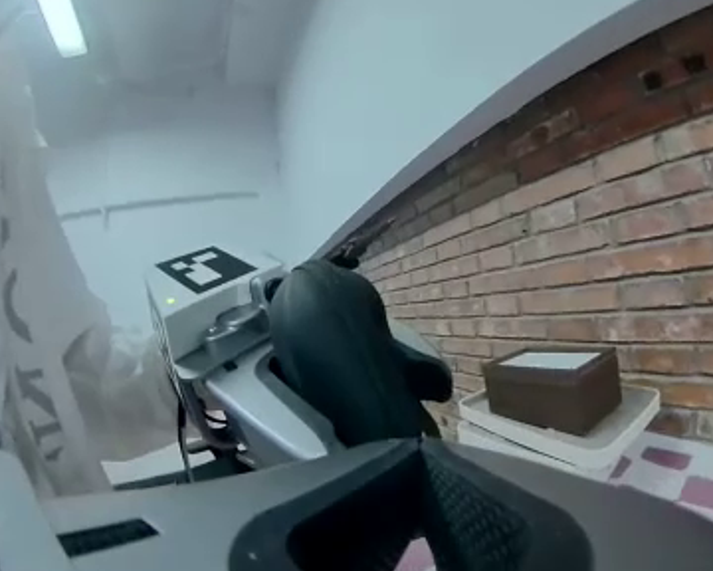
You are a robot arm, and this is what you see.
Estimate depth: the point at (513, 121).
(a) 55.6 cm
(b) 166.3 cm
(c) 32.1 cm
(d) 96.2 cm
a
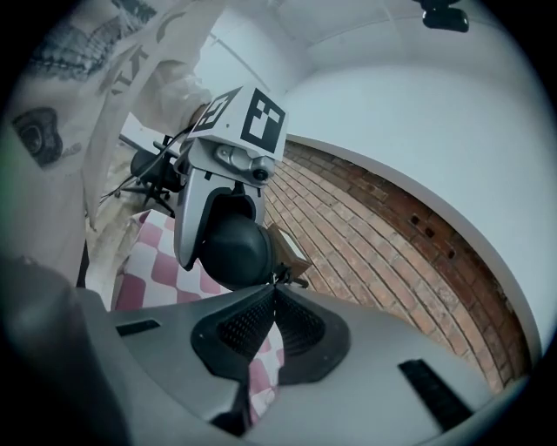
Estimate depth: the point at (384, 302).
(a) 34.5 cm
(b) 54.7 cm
a
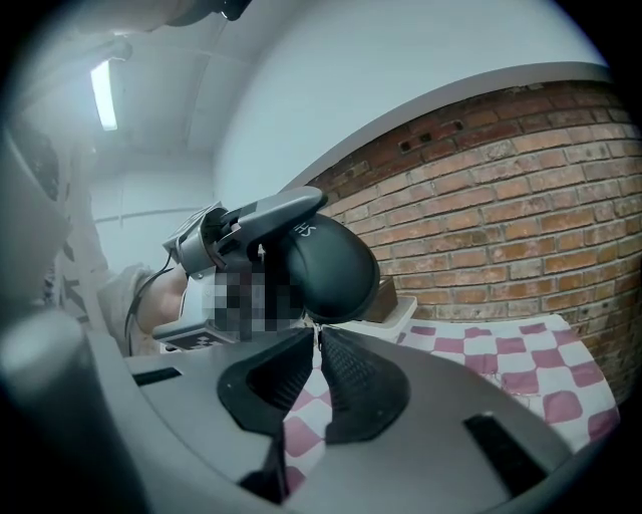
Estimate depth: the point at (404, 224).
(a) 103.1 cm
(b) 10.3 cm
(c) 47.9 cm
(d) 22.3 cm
c
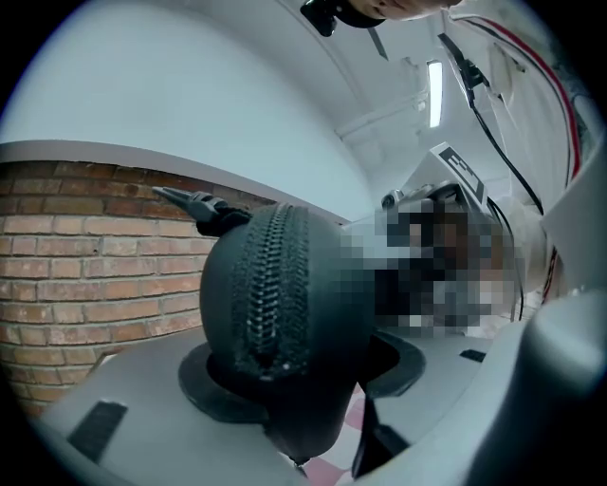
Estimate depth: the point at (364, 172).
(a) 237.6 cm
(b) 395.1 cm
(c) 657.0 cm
a
